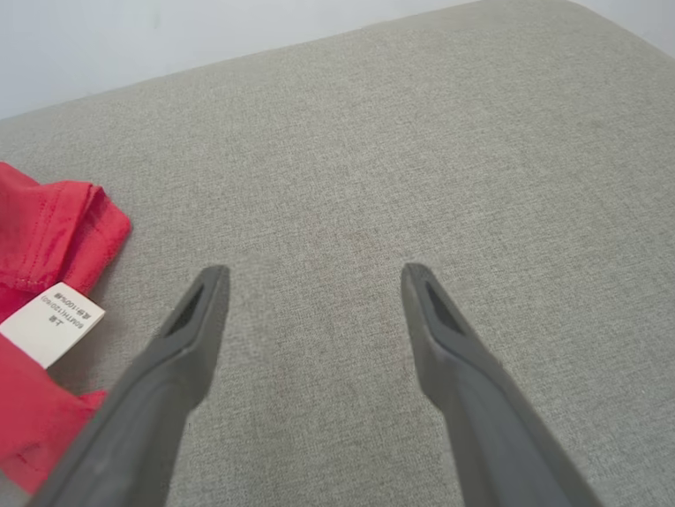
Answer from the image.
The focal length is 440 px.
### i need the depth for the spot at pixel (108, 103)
about 35.5 cm

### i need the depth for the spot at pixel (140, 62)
about 51.1 cm

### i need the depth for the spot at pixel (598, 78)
about 30.0 cm

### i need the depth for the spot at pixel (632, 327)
about 18.6 cm

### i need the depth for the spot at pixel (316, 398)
about 18.0 cm

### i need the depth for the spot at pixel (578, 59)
about 31.8 cm

